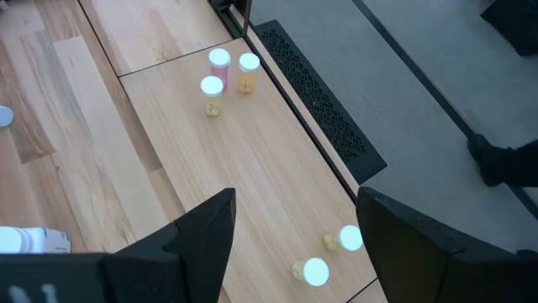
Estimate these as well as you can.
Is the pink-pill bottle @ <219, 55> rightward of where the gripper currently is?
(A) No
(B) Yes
(A) No
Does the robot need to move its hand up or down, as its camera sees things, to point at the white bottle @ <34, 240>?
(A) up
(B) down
(B) down
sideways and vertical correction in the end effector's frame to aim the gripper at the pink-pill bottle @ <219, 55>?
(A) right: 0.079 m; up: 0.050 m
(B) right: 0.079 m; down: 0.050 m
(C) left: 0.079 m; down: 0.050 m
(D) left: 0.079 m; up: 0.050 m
(D) left: 0.079 m; up: 0.050 m
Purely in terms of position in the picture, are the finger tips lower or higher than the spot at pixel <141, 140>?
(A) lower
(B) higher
(A) lower
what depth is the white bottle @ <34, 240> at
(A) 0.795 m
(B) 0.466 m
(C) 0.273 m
(C) 0.273 m
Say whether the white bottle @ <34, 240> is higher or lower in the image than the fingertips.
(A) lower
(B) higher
(A) lower
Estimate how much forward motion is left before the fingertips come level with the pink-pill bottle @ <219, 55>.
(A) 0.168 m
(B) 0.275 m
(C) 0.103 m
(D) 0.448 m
(B) 0.275 m
